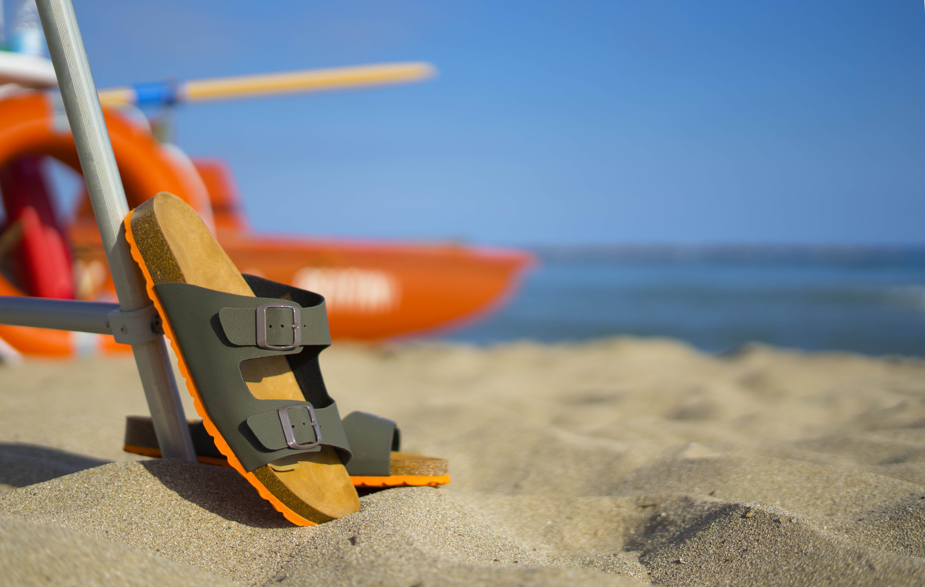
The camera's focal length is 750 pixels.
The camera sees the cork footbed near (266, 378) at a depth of 556 millimetres.
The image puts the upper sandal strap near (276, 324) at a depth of 519 millimetres.
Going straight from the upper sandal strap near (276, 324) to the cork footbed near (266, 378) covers 58 millimetres.
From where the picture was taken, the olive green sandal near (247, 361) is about 549 millimetres away.
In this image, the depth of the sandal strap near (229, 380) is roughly 510 millimetres.
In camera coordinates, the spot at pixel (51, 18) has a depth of 527 millimetres.
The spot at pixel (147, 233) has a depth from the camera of 517 millimetres.
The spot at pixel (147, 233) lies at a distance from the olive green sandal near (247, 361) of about 115 millimetres.
